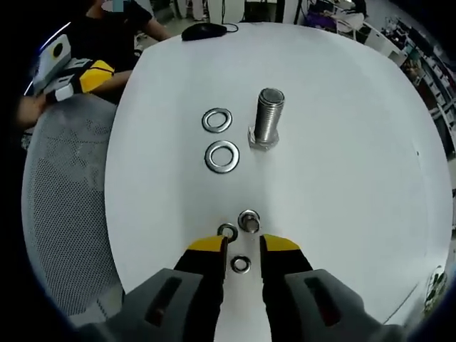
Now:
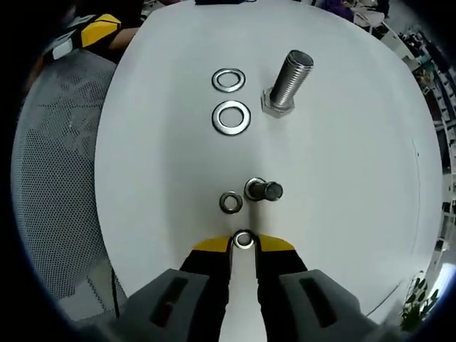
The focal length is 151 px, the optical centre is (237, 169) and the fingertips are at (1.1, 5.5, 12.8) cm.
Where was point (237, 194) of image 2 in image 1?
[232, 225]
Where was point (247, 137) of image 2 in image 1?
[238, 173]
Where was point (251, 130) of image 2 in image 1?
[241, 166]
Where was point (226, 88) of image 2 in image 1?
[216, 129]
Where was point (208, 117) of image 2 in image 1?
[201, 158]
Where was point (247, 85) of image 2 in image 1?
[234, 123]
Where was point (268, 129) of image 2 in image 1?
[256, 163]
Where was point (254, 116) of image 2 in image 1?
[242, 153]
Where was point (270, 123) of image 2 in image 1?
[258, 158]
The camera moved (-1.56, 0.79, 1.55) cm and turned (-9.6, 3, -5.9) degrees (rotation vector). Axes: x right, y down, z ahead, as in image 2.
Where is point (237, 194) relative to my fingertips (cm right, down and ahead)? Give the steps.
Same point in image 1: (232, 225)
Lens distortion: small
With the camera's turn undone = (232, 225) rotated by (9.6, -3, 5.9) degrees = (220, 197)
Shift in x = 220 - 237 = -17 px
Pixels from centre = 220 - 237 = -17 px
Depth = (focal length * move right - pixels from centre * move ahead) / shift = (151 * (-1.56) - (-17) * 1.55) / (-17) = (-235.56 - (-26.35)) / (-17) = -209.21 / (-17) = 12.3 cm
Right of the camera = (x - centre x) * depth / focal length = (237 - 237) * 12.3 / 151 = 0.0 cm
Down from the camera = (y - centre y) * depth / focal length = (194 - 169) * 12.3 / 151 = 2.0 cm
Offset = (right, down, depth) - fingertips = (0.0, 2.0, 12.3) - (1.1, 5.5, 12.8) = (-1.1, -3.5, -0.5) cm
If I closed now, would that point be between the fingertips? no
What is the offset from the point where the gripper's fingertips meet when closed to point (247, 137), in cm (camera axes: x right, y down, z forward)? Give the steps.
Same point in image 1: (238, 173)
Lens distortion: small
With the camera's turn undone = (238, 173) rotated by (9.6, -3, 5.9) degrees = (231, 147)
Shift in x = 231 - 247 = -16 px
Pixels from centre = 231 - 237 = -6 px
Depth = (focal length * move right - pixels from centre * move ahead) / shift = (151 * (-1.56) - (-6) * 1.55) / (-16) = (-235.56 - (-9.3)) / (-16) = -226.26 / (-16) = 14.1 cm
Right of the camera = (x - centre x) * depth / focal length = (247 - 237) * 14.1 / 151 = 0.9 cm
Down from the camera = (y - centre y) * depth / focal length = (137 - 169) * 14.1 / 151 = -3.0 cm
Offset = (right, down, depth) - fingertips = (0.9, -3.0, 14.1) - (1.1, 5.5, 12.8) = (-0.2, -8.5, 1.3) cm
If I closed now, would that point be between the fingertips? no
